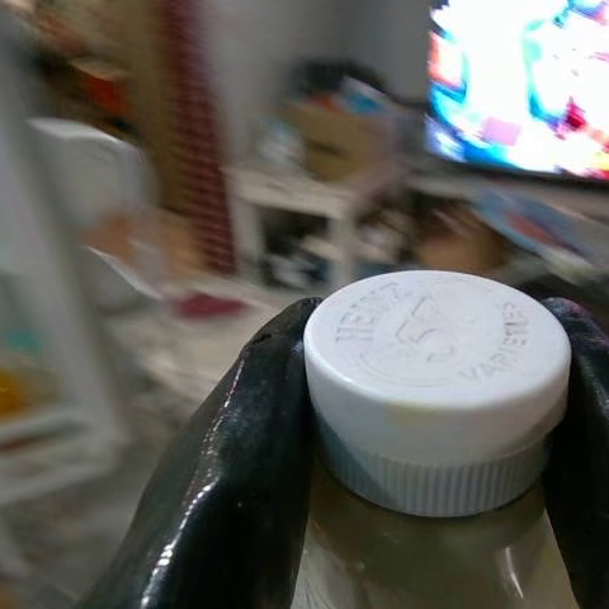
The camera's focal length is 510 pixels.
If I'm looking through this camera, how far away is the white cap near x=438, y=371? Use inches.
2.5 in
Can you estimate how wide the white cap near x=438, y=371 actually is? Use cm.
3.3 cm
